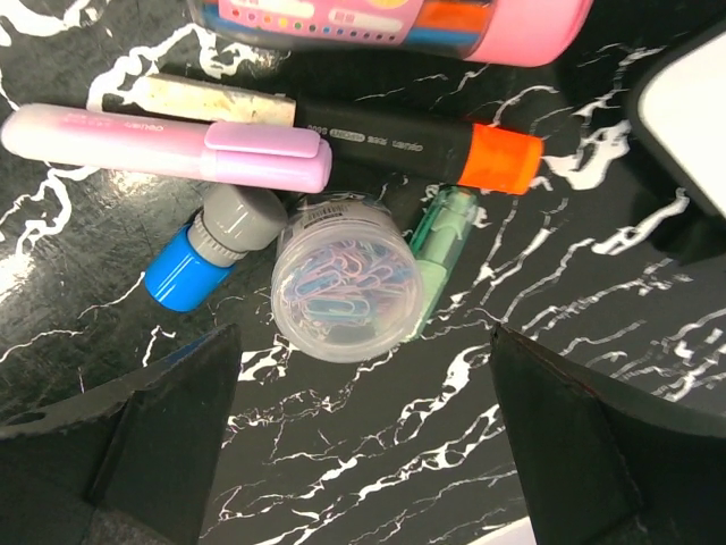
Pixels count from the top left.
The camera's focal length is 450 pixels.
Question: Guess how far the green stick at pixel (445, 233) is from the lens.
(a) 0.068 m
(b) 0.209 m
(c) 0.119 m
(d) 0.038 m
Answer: b

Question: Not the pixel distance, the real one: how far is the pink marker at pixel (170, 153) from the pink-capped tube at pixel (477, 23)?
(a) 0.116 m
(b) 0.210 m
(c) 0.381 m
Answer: a

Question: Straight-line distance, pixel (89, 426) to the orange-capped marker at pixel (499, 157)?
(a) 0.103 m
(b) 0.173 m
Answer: b

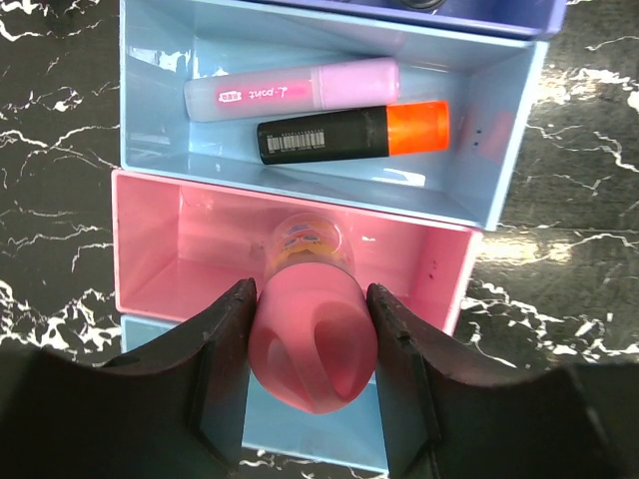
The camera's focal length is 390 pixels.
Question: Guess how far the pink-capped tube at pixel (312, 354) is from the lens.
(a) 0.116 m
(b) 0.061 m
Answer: a

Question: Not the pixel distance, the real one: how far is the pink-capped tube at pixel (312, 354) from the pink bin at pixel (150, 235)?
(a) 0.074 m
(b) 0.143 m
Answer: b

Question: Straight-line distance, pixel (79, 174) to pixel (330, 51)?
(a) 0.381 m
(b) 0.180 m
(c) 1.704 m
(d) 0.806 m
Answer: b

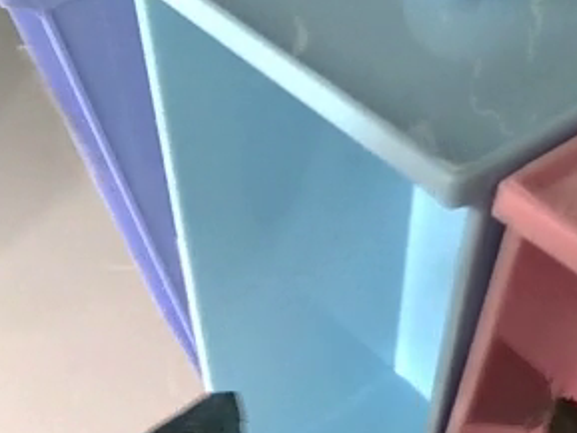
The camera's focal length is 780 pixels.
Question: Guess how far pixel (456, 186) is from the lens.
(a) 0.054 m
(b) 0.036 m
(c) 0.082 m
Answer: c

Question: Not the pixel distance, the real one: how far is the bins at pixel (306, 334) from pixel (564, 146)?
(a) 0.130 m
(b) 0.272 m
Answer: a

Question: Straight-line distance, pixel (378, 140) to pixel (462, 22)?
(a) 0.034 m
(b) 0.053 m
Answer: a

